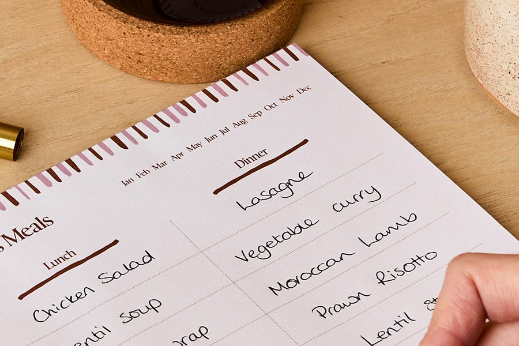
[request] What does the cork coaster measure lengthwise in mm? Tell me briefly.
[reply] I make the cork coaster about 88 mm.
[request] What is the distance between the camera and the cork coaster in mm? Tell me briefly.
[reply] It's 779 mm away.
